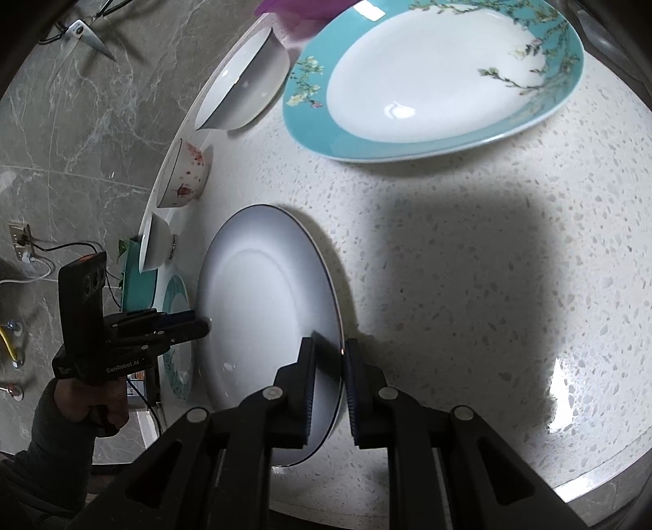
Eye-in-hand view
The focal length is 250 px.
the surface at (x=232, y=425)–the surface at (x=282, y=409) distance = 18mm
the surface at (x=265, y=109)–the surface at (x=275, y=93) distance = 29mm
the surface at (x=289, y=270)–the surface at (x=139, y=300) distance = 528mm
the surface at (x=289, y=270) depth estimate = 162mm
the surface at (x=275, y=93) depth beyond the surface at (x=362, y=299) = 78mm
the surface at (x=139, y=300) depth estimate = 474mm
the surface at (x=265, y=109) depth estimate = 232mm
